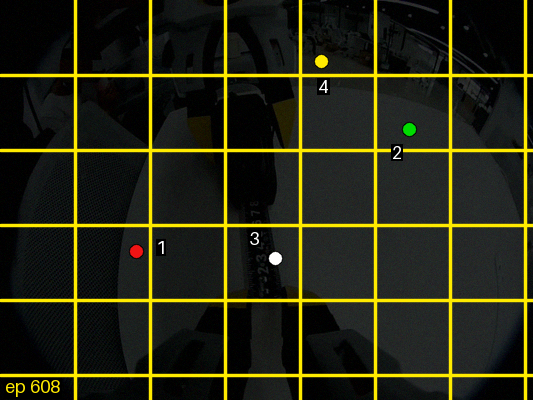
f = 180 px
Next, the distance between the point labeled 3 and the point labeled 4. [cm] 413.0cm.
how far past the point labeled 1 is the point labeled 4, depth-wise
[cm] 249.3cm.
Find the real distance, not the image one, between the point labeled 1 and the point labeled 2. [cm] 46.8cm.
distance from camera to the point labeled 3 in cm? 13.1cm.
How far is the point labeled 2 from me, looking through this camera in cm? 23.2cm.
